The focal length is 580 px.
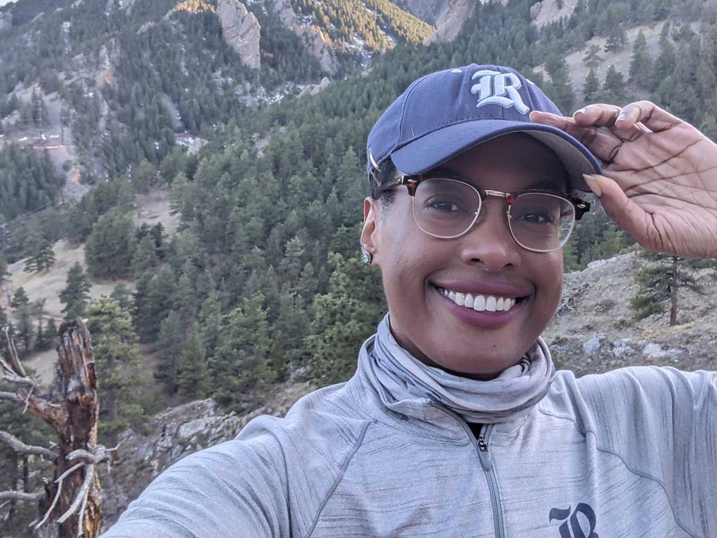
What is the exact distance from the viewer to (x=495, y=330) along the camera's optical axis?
168 centimetres

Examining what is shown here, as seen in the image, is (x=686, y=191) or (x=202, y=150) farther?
(x=202, y=150)

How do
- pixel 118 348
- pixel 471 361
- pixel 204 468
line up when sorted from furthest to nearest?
1. pixel 118 348
2. pixel 471 361
3. pixel 204 468

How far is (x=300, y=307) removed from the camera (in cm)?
3237

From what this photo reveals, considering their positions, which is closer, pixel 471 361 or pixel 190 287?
pixel 471 361

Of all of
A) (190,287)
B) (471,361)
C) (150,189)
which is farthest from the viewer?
(150,189)

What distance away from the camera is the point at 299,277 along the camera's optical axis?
40.4m

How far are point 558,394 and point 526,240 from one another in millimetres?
595

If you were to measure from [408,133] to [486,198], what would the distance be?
0.33 meters

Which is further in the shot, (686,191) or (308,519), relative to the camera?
(686,191)

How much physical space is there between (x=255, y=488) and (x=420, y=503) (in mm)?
422

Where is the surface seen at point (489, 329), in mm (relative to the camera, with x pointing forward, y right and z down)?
(1672, 383, 175)

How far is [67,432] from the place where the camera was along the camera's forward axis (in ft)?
21.3

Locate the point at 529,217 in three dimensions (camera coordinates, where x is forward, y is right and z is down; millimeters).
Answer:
(1660, 498, -148)

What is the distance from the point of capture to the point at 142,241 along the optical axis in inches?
1936

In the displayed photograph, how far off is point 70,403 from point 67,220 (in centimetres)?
5959

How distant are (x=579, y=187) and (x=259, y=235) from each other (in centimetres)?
4501

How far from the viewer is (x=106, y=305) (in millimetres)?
24745

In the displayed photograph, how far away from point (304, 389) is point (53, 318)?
30180mm

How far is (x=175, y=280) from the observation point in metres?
43.5

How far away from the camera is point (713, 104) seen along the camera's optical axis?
4815 centimetres

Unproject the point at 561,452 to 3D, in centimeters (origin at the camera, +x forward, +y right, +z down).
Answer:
(170, 61, 55)

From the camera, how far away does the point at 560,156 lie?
5.49 ft
